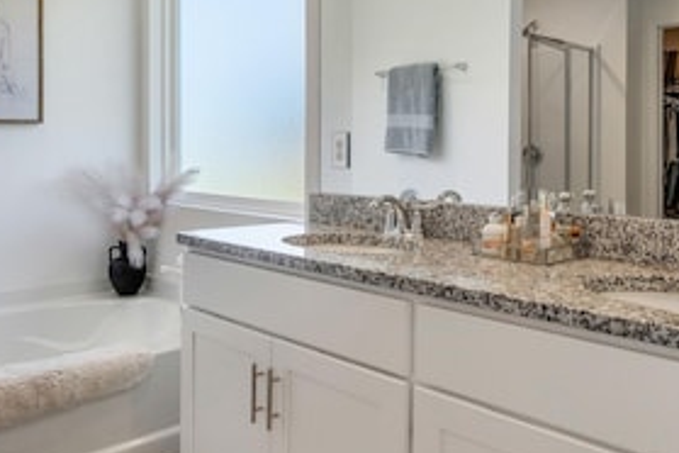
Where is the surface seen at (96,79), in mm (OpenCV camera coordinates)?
(-1190, -735, 3269)

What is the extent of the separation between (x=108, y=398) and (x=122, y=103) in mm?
1605

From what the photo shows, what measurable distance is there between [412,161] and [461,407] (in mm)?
1005

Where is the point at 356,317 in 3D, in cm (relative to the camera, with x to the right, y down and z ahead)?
(4, 20, 155)

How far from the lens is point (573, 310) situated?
3.77ft

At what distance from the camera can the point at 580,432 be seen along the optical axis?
3.84 feet

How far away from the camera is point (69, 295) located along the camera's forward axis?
3.24m

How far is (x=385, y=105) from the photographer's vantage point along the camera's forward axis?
2.27 meters

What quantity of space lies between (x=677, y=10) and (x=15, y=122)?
8.90 feet

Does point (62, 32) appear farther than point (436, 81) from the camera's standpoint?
Yes

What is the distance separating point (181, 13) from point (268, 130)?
35.7 inches

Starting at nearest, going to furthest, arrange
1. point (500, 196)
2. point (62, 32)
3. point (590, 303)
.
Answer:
point (590, 303), point (500, 196), point (62, 32)

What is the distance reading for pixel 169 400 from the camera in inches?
100

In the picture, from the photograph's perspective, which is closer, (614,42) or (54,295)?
(614,42)

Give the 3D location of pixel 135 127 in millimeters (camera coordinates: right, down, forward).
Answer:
(-1049, -522, 3458)

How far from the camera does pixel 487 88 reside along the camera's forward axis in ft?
6.45

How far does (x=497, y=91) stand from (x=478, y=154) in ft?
0.65

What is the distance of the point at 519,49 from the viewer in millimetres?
1867

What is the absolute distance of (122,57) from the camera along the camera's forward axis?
3355 mm

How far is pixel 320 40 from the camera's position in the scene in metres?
2.42

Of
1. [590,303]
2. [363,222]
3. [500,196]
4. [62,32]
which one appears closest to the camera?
[590,303]

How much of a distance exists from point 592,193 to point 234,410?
44.5 inches
